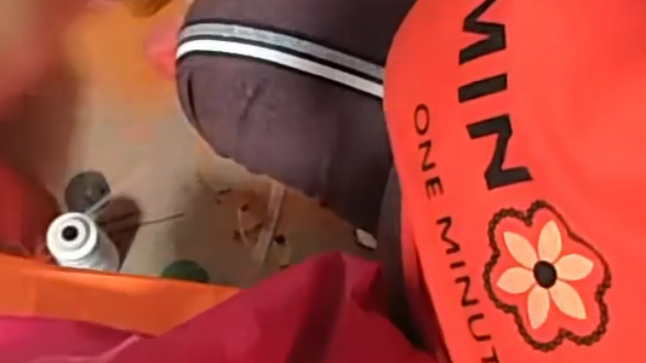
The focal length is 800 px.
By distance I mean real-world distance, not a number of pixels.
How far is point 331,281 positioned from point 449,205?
0.114 meters

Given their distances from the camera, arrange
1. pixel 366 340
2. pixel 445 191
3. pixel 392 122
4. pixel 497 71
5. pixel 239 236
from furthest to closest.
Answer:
pixel 239 236, pixel 366 340, pixel 392 122, pixel 445 191, pixel 497 71

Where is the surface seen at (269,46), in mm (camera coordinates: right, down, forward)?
(-34, -85, 501)

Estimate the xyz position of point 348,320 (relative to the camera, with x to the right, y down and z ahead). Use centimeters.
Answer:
(1.1, 5.8, 33.1)

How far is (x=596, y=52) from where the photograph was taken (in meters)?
0.207

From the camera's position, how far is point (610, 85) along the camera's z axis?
0.205 metres

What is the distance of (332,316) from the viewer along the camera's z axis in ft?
1.084

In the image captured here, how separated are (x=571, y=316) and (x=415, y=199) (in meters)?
0.067

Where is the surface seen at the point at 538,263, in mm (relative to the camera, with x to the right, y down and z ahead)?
(63, 24, 233)

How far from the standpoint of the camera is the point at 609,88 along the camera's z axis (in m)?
0.205

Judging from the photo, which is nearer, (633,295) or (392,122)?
(633,295)

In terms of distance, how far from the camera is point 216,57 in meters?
0.519

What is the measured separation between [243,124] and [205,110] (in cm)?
4.4

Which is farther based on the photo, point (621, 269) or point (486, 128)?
point (486, 128)

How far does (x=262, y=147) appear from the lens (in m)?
0.527

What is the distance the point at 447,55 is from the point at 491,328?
0.086m

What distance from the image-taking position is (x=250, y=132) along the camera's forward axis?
0.524 metres

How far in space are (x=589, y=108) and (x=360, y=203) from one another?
35.4 centimetres

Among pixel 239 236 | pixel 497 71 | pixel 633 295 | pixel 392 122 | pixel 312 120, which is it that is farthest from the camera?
pixel 239 236

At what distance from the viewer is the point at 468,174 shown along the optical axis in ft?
0.804

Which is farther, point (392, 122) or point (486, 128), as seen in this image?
point (392, 122)

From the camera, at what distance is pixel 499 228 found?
0.240 meters

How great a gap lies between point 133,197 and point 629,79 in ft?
2.432
